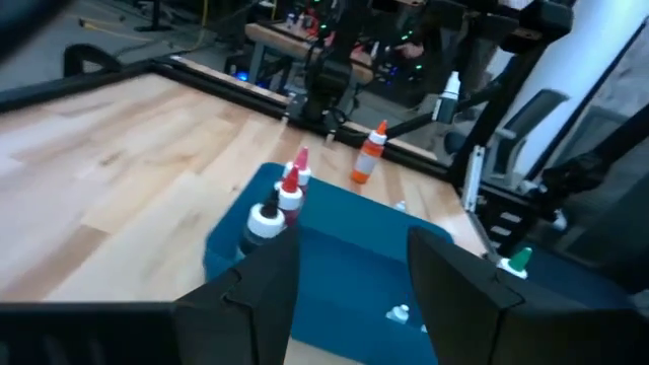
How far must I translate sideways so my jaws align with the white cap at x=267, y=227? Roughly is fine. Left by 6 cm
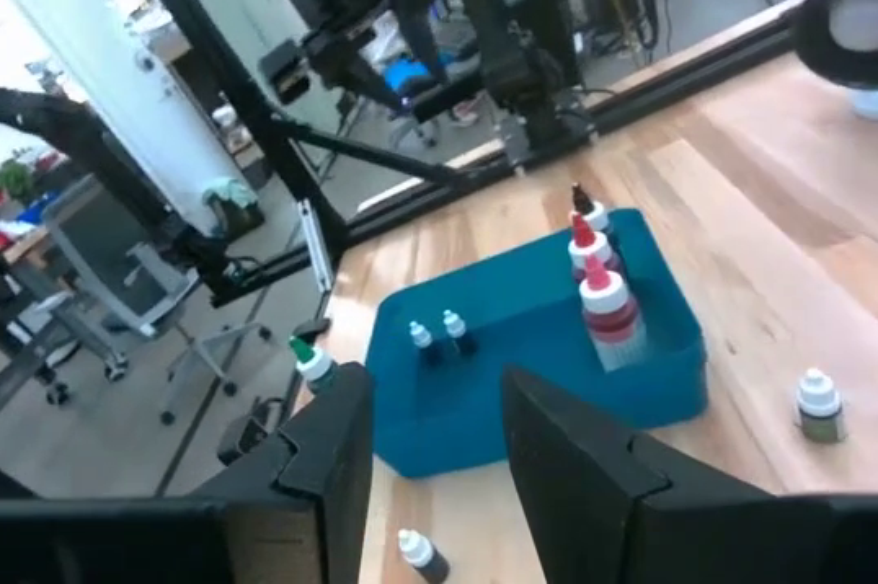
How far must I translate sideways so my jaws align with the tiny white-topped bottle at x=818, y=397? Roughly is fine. Right by 22 cm
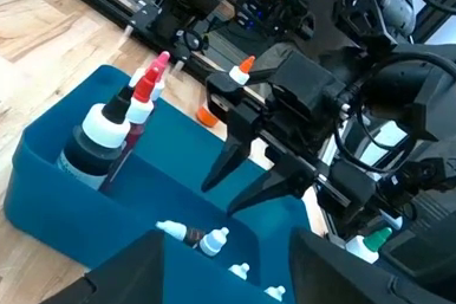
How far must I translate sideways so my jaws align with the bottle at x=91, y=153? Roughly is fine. Left by 8 cm
